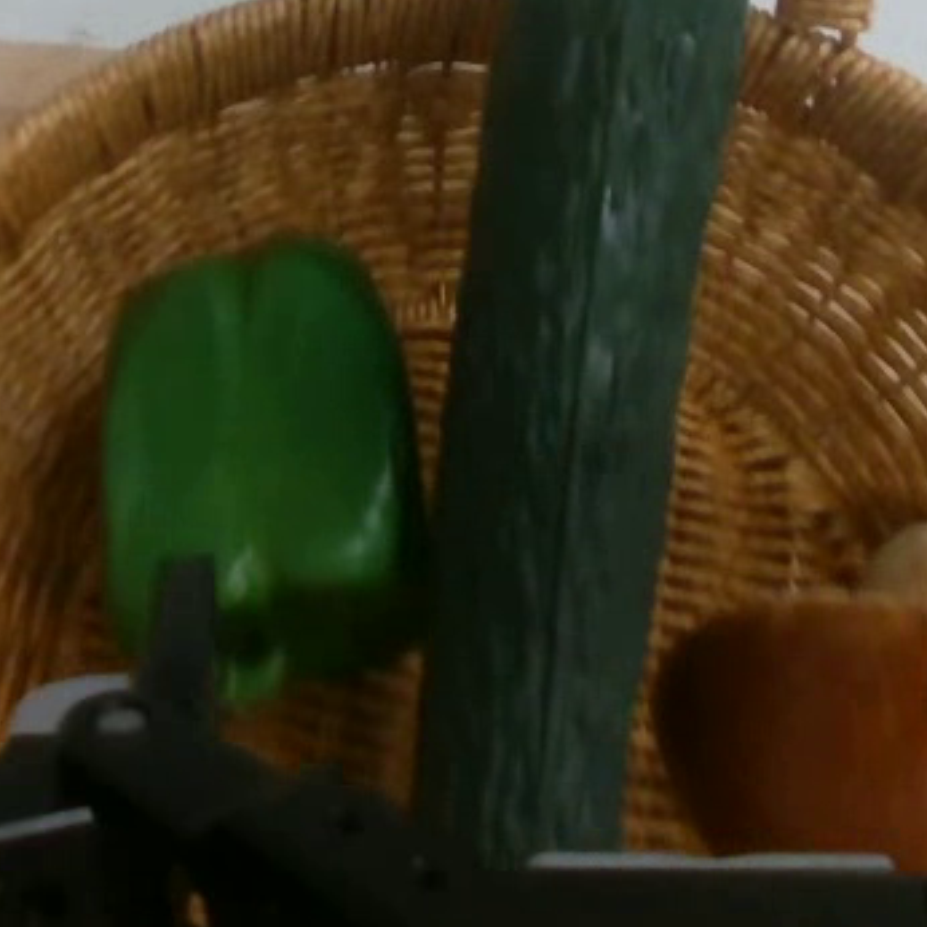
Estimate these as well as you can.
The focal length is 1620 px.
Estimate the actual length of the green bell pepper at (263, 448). close to 3.4 inches
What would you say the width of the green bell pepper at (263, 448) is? I'd estimate 2.3 inches.
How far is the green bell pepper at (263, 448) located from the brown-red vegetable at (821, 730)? Straight line: 4.1 inches.
